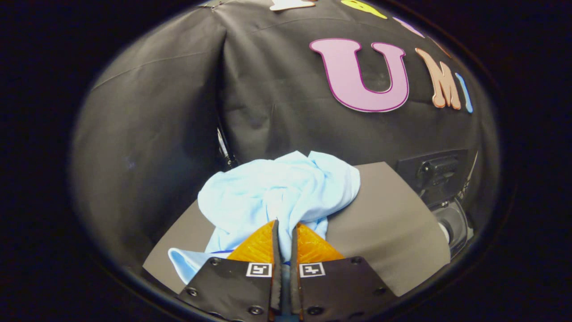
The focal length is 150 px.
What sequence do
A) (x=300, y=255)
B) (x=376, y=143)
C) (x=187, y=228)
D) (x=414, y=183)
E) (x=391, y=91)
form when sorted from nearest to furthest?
1. (x=300, y=255)
2. (x=187, y=228)
3. (x=414, y=183)
4. (x=391, y=91)
5. (x=376, y=143)

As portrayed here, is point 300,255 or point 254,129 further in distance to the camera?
point 254,129

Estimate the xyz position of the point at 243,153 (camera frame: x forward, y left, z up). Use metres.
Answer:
(0.436, 0.144, 0.047)

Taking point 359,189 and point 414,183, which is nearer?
point 359,189

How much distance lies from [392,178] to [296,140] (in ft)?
1.080

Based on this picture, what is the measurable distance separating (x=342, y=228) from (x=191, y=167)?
31.1 centimetres

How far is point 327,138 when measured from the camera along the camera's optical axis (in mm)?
449

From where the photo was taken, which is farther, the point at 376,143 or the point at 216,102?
the point at 376,143

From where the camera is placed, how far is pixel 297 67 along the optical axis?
0.326m

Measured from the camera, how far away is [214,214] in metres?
0.148

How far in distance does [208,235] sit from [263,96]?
40.3cm

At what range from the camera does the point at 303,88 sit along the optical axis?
0.366 metres

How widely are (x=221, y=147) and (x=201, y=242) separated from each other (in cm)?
32.8

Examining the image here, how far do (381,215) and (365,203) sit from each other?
0.103ft

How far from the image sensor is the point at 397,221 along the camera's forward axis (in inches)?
4.63

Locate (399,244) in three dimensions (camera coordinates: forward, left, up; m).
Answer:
(0.091, -0.106, -0.086)

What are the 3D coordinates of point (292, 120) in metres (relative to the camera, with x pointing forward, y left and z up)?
(0.426, -0.007, 0.164)

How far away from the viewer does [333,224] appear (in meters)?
0.148

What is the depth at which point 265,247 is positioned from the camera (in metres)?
0.086

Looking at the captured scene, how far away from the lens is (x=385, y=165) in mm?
233

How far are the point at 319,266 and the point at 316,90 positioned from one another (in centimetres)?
44.1

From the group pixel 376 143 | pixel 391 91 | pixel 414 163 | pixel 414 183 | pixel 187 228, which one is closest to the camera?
pixel 187 228

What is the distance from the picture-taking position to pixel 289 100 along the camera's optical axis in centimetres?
39.3
